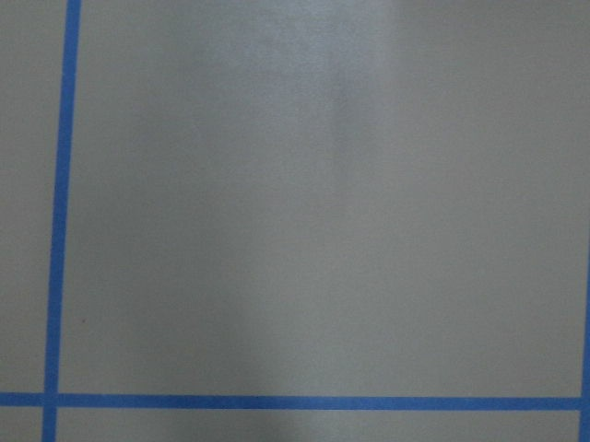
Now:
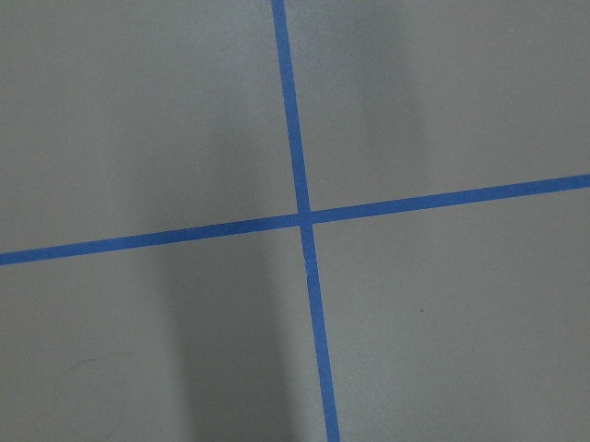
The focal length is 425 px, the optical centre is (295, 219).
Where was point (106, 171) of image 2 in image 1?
[336, 318]
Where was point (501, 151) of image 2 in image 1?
out of view
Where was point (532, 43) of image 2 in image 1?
out of view
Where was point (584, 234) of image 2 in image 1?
out of view
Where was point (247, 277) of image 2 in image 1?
out of view
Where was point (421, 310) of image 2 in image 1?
out of view
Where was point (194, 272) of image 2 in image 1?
out of view
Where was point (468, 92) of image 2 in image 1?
out of view
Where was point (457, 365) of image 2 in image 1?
out of view
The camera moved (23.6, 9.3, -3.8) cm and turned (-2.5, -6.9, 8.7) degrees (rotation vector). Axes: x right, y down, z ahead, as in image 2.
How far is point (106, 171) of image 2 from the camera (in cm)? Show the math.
Same point in image 1: (336, 318)
Lens distortion: small
Without the rotation = (336, 318) rotated by (2.5, 6.9, -8.7) degrees = (401, 289)
Disparity in x = 401 - 106 = 295 px
Pixels from centre = 401 - 295 = 106 px
Depth = (focal length × move right - pixels from centre × move ahead) / disparity = (425 × 23.6 - 106 × (-3.8)) / 295 = (10030 - (-402.8)) / 295 = 10432.8 / 295 = 35.4 cm
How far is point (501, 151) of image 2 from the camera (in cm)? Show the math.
Same point in image 1: out of view, so can't triangulate
Depth ≈ 33.3 cm
